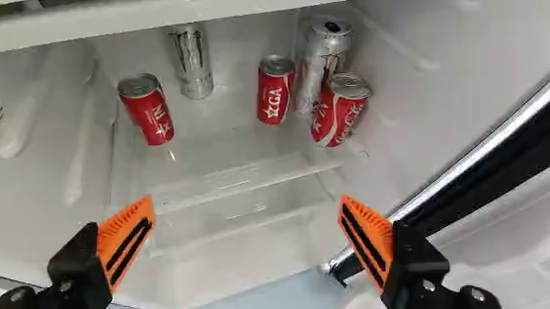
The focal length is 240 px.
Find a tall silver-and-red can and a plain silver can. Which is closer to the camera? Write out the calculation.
Tall silver-and-red can: at (323, 61), depth ≈ 32.7 cm
Plain silver can: at (193, 63), depth ≈ 39.4 cm
Compare the depths: 32.7 < 39.4
Closer to the camera: tall silver-and-red can
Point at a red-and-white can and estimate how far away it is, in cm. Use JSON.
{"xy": [341, 111], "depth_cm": 32.2}
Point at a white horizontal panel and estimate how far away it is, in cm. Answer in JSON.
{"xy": [216, 8], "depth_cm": 15.7}
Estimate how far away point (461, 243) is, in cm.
25.8
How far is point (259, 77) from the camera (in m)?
0.359
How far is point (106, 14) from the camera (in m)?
0.141
